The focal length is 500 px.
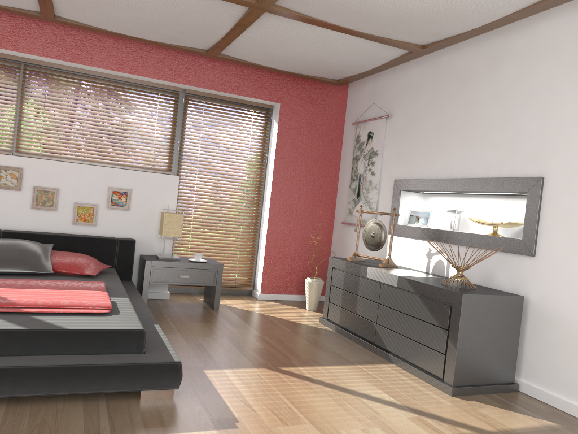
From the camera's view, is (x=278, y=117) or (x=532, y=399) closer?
(x=532, y=399)

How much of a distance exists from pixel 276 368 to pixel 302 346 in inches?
24.0

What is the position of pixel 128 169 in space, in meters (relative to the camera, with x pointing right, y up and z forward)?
(-1.58, 0.47, 4.92)

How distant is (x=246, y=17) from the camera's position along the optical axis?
12.1 ft

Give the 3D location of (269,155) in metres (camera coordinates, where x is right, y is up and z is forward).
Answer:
(-0.21, 0.67, 5.49)

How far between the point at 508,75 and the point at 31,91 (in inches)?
160

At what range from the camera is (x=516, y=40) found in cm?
349

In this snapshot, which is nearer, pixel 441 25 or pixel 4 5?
pixel 441 25

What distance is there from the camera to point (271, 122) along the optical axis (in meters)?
5.52

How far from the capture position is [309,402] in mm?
2625

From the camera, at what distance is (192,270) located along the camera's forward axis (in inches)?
177

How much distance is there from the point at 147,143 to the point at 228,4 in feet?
6.51

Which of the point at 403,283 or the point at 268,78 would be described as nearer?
the point at 403,283

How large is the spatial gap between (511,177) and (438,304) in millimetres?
1040

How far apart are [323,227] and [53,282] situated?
3030 millimetres

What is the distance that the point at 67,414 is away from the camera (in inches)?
86.5

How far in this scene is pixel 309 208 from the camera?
18.2ft

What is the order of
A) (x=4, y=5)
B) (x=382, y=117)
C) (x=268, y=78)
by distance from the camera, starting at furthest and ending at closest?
(x=268, y=78)
(x=382, y=117)
(x=4, y=5)

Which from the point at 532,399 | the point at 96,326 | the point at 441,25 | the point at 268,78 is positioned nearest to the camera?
the point at 96,326

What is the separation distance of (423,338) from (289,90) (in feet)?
10.3

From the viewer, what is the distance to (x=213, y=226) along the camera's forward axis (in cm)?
529

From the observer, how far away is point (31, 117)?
457 centimetres

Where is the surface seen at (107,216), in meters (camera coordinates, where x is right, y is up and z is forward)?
(-1.67, 0.00, 4.62)
